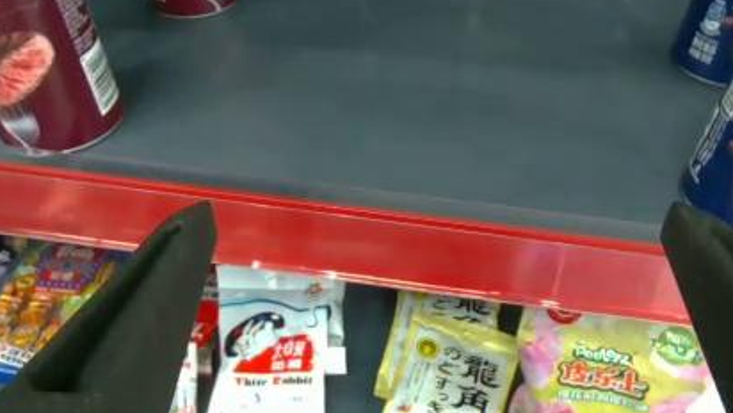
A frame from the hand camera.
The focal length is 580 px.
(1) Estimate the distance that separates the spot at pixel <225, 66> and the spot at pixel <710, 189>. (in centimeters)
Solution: 29 cm.
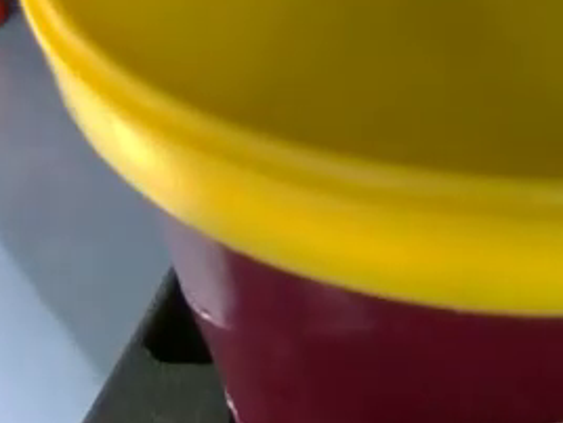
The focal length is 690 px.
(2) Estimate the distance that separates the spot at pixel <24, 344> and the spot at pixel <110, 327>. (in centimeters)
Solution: 4 cm.
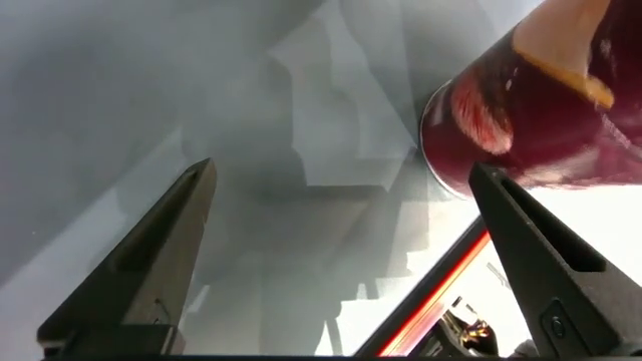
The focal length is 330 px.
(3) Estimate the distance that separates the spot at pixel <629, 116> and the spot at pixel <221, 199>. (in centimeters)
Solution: 15 cm.
